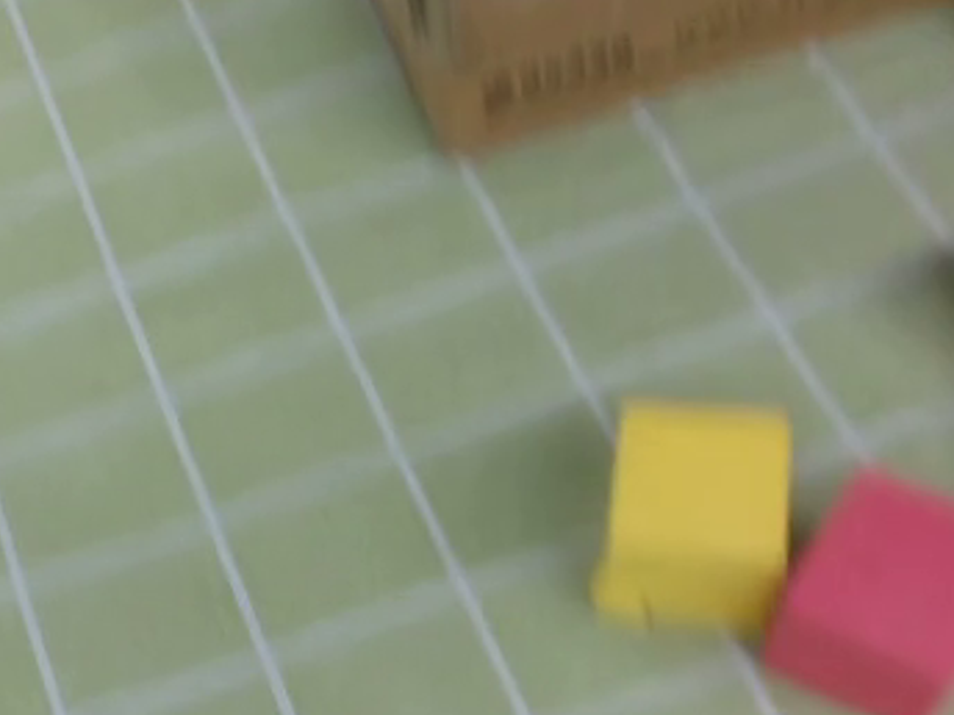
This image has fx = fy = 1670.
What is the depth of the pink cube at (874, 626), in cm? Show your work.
Physical size ≈ 5.0 cm
Edge pixels: (839, 700), (939, 493)
Apparent size = √((939 - 839)² + (700 - 493)²) = 230 px
Distance from the camera = focal length × physical size / apparent size = 1670 × 5.0 / 230 = 36.3 cm
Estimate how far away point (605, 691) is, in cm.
38.7
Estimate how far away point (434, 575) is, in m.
0.408
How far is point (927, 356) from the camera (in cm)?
42.1
